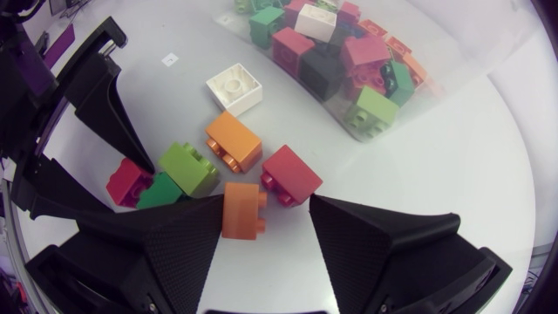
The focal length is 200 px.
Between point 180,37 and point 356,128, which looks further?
point 180,37

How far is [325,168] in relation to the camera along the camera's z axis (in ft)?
0.472

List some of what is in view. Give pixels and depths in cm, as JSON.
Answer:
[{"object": "orange brick", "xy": [242, 210], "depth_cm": 10.5}]

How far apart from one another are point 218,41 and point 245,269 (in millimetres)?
215

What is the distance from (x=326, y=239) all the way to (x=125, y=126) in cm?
12.9

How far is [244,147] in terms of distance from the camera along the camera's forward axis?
4.54 inches

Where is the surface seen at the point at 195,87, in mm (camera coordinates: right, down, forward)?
(-69, -54, 167)

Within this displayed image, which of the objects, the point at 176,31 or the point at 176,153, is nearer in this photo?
the point at 176,153

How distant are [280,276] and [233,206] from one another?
0.065 meters

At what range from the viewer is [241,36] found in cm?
18.8

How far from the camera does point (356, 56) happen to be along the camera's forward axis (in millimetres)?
89

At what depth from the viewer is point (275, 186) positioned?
0.119m

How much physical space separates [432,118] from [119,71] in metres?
0.274

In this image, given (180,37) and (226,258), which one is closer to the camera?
(226,258)

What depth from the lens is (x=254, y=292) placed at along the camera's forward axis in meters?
0.112

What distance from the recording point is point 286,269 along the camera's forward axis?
4.67 inches

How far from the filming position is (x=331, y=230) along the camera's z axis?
0.084m

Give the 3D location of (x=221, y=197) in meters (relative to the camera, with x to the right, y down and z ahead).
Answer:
(-0.027, 0.028, 0.104)
